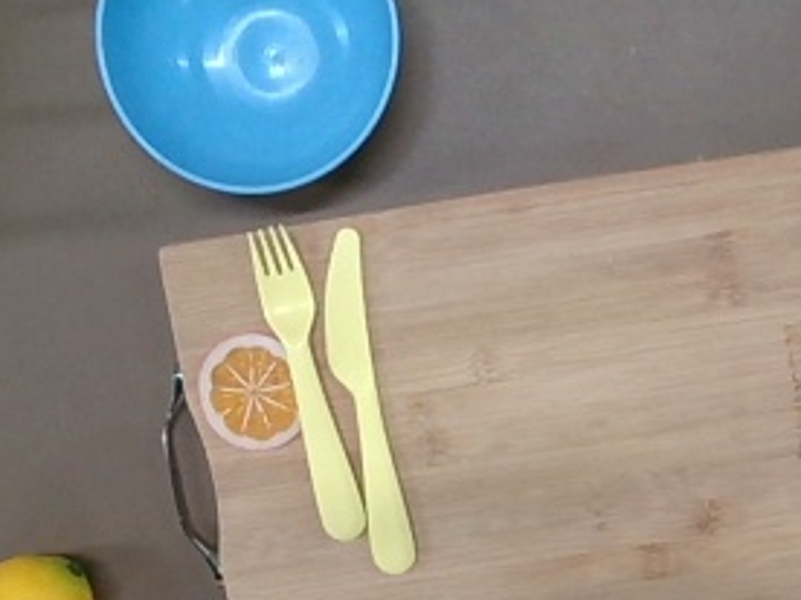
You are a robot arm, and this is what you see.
Q: Express, in the camera's frame, the shift needed to bring the cutting board at x=613, y=355 to the location of the orange at x=248, y=392: left/right, up/down, forward/back. (in m)
A: 0.179 left, 0.018 down and 0.001 forward
Q: Is the orange at x=248, y=392 narrow enough to be grasped by fingers that can open only to 0.029m? (yes/no)
A: no
